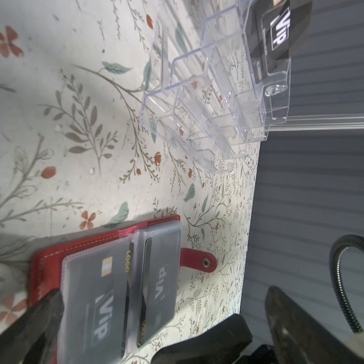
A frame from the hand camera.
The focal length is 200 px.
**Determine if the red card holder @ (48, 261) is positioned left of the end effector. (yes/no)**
Yes

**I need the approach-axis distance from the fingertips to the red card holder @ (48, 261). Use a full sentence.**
Ignoring sideways offset, the red card holder @ (48, 261) is ahead of the fingertips along the approach axis by 14 millimetres.

